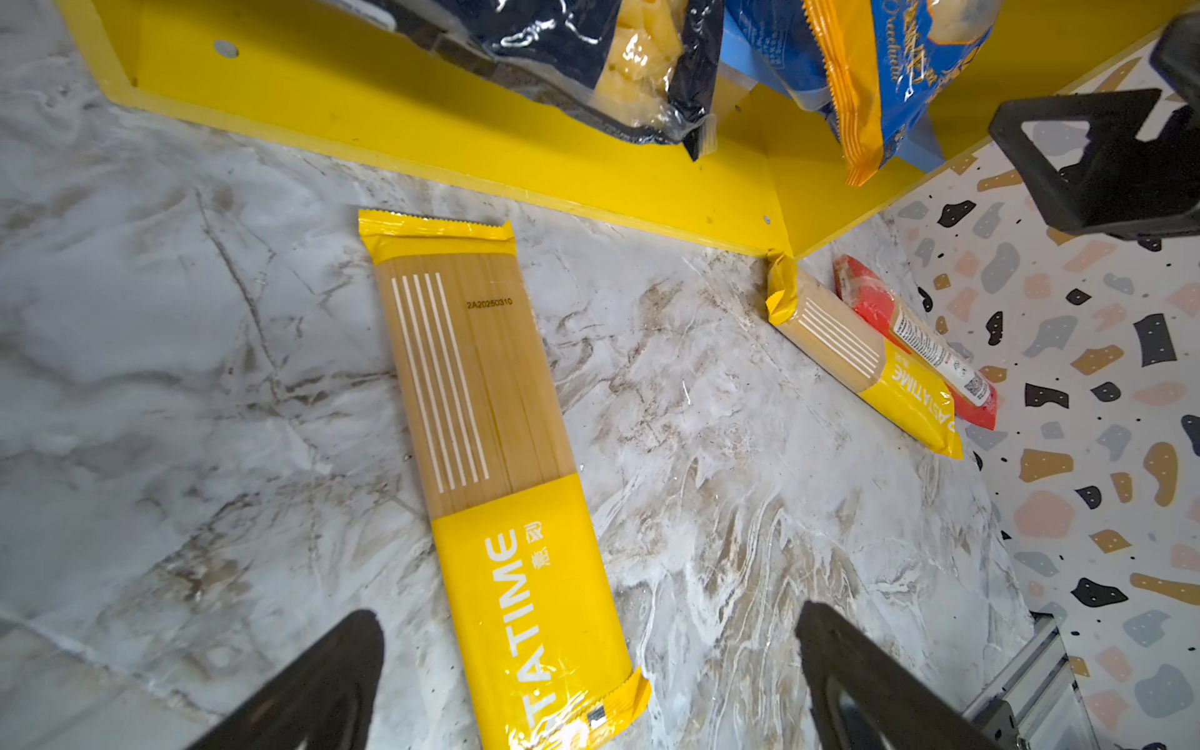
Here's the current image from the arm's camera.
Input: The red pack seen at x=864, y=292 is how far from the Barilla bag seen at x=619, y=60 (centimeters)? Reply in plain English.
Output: Close to 41.7 centimeters.
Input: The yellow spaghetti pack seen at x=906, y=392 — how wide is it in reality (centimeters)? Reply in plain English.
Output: 6.3 centimeters
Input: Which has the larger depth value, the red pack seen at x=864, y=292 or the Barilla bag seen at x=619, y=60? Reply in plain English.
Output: I'd go with the red pack.
